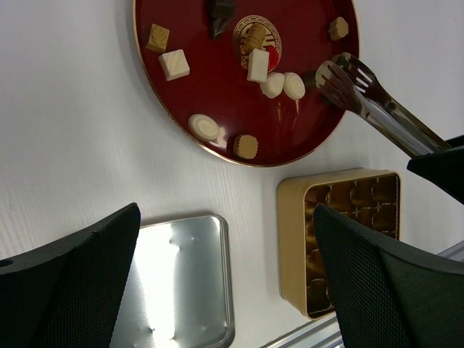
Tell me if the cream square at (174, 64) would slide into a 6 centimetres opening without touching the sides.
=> Yes.
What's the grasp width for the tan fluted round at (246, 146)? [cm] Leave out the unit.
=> 3.0
